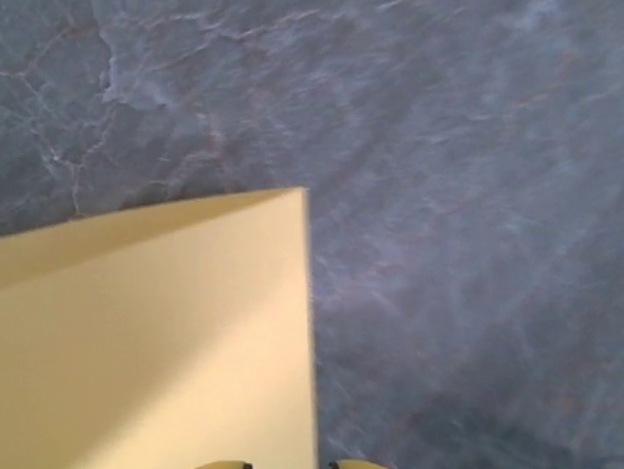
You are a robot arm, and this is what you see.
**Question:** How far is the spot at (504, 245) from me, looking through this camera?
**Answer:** Its depth is about 20.1 cm.

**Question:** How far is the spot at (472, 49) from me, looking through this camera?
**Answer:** Its depth is about 17.4 cm.

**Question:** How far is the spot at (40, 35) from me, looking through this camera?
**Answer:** Its depth is about 10.1 cm.

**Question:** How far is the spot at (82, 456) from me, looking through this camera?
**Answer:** Its depth is about 11.2 cm.

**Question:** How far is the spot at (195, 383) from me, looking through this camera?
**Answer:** Its depth is about 12.8 cm.

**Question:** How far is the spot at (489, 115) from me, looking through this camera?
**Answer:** Its depth is about 18.4 cm.

